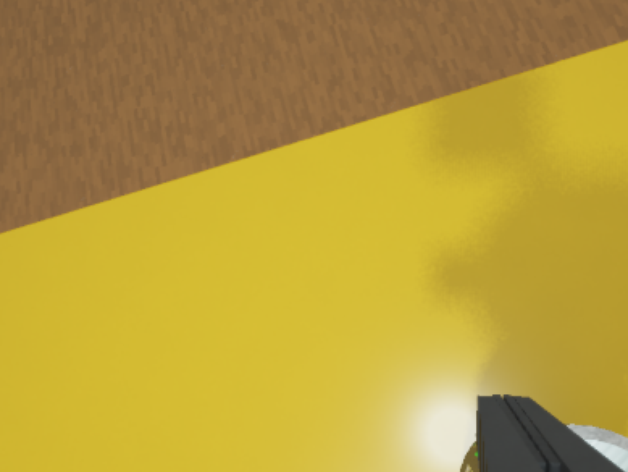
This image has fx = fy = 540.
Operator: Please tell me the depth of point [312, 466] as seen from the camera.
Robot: 29.1 centimeters
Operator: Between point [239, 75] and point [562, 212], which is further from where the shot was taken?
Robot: Point [239, 75]
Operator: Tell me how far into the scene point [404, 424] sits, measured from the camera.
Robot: 28.8 centimeters
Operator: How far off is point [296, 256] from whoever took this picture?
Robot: 33.1 centimeters
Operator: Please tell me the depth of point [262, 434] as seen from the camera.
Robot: 30.2 centimeters
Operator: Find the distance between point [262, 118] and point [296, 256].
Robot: 98.3 centimeters
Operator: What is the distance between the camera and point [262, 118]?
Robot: 126.6 centimeters
